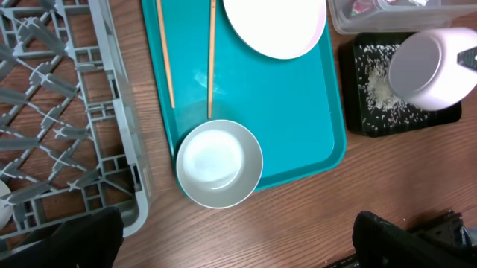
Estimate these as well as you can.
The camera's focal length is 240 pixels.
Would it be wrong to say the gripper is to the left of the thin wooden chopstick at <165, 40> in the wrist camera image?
yes

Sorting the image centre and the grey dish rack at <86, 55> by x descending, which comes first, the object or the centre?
the centre

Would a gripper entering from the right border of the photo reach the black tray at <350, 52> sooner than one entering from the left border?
yes

